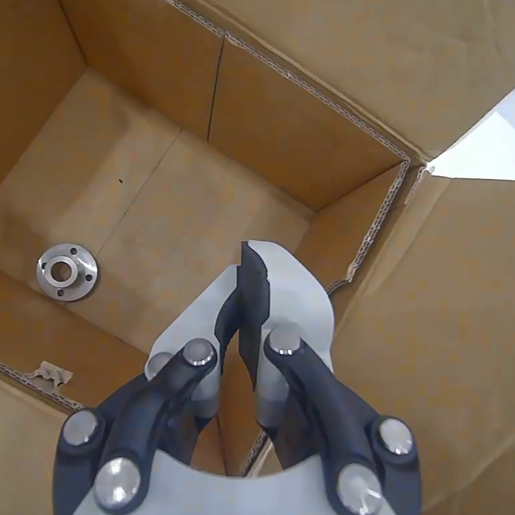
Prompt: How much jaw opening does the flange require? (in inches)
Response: I'd say 2.2 inches.

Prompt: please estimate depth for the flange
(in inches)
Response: It's about 12.2 inches away.

